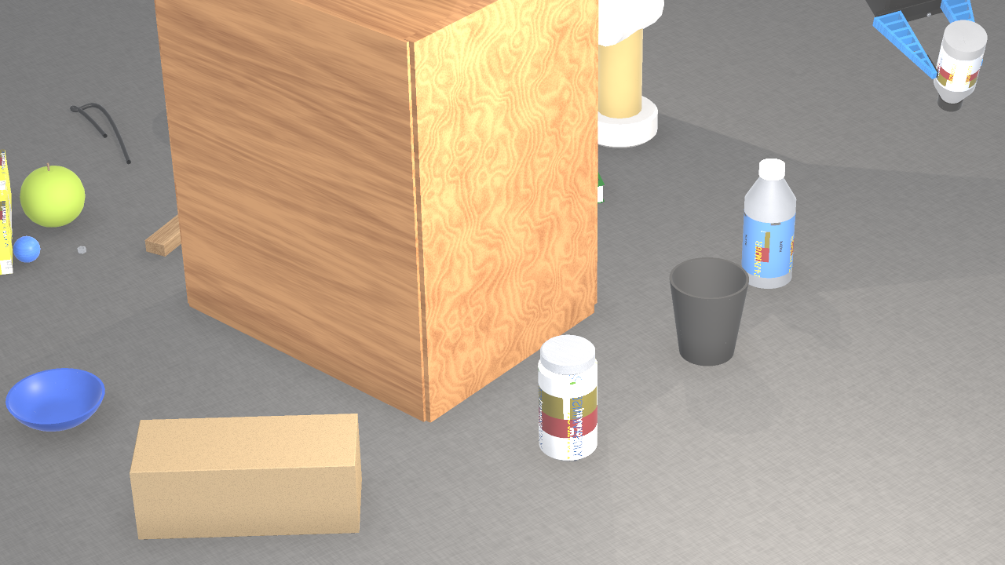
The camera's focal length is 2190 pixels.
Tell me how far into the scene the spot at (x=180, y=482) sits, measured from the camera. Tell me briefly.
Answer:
The spot at (x=180, y=482) sits about 2.18 meters away.
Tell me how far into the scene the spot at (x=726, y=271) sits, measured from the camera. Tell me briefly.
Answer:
The spot at (x=726, y=271) sits about 2.47 meters away.
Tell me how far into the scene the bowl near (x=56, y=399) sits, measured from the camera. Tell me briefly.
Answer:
The bowl near (x=56, y=399) sits about 2.42 meters away.
